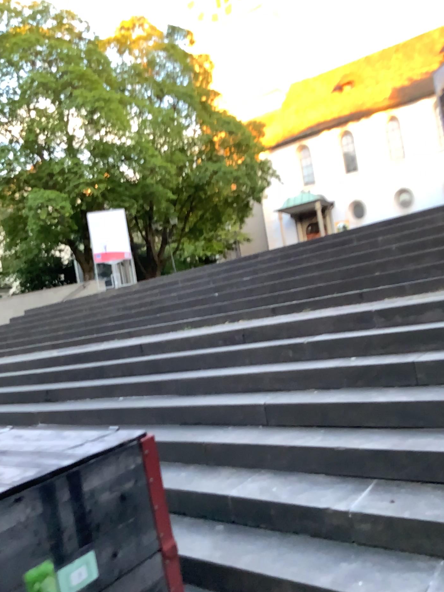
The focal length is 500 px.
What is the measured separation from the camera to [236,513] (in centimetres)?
253

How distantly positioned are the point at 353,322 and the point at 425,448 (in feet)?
4.84

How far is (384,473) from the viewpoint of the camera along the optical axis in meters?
2.37

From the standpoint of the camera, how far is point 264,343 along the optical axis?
13.5 feet

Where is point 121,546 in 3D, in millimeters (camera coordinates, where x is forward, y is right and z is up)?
(1672, -331, -830)

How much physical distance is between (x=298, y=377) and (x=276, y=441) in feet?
2.03

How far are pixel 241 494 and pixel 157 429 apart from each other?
3.76 ft

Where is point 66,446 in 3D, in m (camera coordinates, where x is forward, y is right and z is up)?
(1.80, -0.55, -0.54)

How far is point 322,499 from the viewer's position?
2.30 meters

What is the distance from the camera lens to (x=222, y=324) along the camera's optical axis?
195 inches

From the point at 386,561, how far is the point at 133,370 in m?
3.14

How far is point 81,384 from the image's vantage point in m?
4.89

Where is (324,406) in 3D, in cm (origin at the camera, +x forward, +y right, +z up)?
(297, 60, -65)

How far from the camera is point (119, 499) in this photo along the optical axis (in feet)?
5.56

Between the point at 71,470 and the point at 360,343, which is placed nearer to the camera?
the point at 71,470

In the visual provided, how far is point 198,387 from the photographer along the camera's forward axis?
3821 millimetres

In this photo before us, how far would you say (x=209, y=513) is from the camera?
265cm

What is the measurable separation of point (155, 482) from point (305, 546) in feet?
2.64

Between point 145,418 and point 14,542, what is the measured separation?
2494 millimetres
